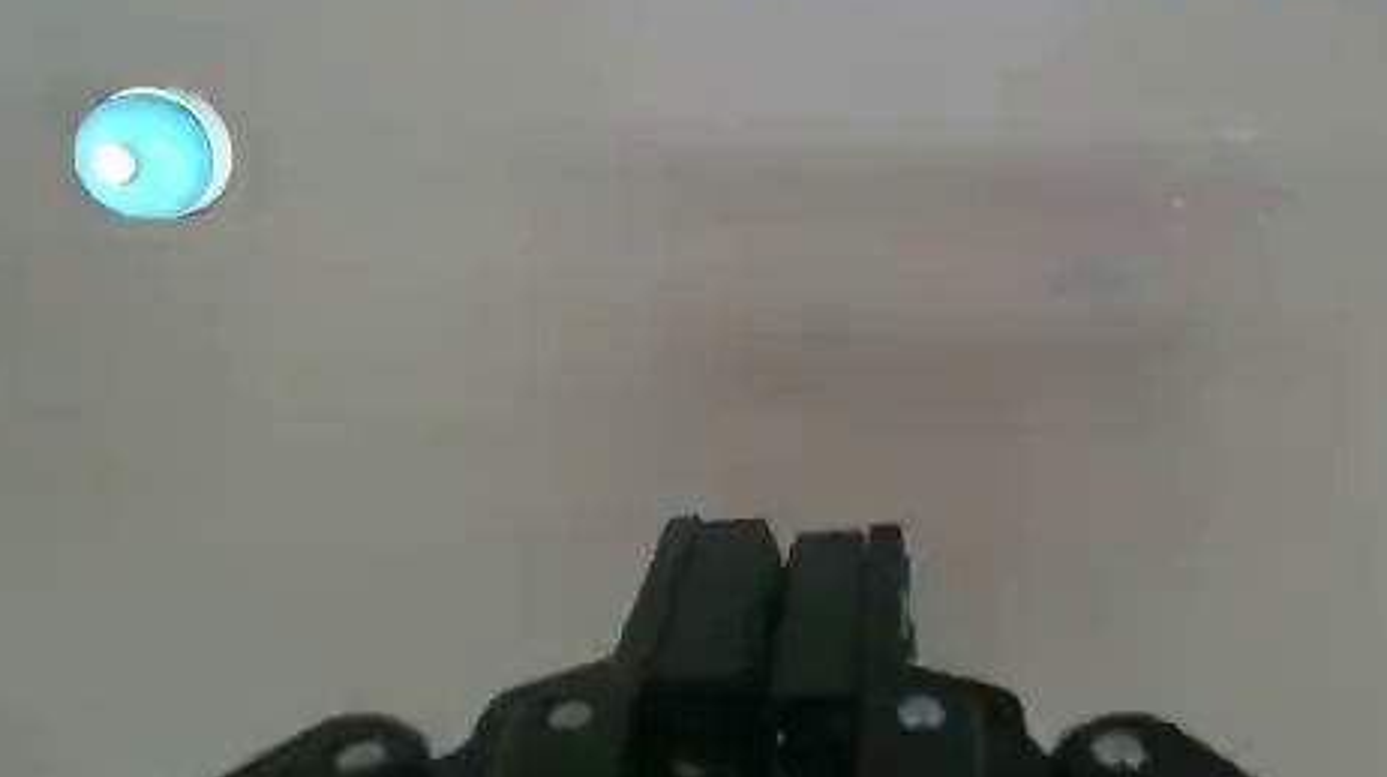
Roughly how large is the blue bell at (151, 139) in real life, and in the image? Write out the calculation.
Actual size: about 6.0 cm
Edge pixels: (151, 88), (151, 217)
Size in pixels = 217 - 88 = 129 px
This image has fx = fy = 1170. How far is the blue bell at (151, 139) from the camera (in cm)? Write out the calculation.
Depth = focal length * actual size / size in pixels = 1170 * 6.0 / 129 = 54.4 cm
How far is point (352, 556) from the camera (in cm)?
61.1
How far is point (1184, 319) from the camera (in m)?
0.57
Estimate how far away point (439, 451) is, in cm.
59.6
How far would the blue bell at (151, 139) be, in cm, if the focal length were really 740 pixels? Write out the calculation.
Depth = focal length * actual size / size in pixels = 740 * 6.0 / 129 = 34.4 cm
